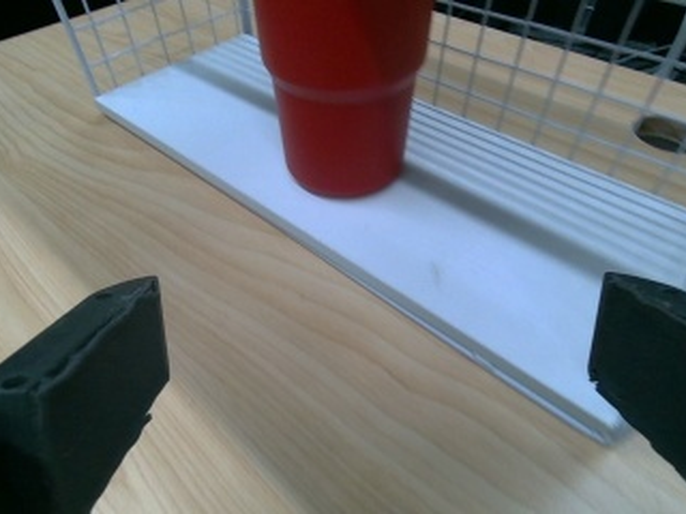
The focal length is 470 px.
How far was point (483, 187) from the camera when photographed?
0.939 feet

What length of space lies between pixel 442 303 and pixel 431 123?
161 millimetres

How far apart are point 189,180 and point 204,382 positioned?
153 mm

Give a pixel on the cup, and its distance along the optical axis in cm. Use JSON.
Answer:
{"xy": [346, 86], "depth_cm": 22.2}

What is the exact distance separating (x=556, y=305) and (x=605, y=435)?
0.201 ft

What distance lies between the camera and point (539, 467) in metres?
0.187

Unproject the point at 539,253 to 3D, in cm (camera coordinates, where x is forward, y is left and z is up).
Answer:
(24.8, -10.4, 0.2)

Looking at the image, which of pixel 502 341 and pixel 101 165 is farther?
pixel 101 165

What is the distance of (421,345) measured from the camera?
224 mm

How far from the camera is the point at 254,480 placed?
18.3cm

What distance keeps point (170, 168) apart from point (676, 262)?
0.313 m

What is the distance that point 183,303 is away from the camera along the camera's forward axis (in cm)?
24.2

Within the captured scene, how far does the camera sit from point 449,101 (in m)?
0.369

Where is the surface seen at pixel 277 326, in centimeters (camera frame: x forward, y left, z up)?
(23.2, 3.3, -3.5)

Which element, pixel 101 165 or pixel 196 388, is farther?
pixel 101 165

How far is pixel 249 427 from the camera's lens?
19.8 centimetres

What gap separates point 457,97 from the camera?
373mm
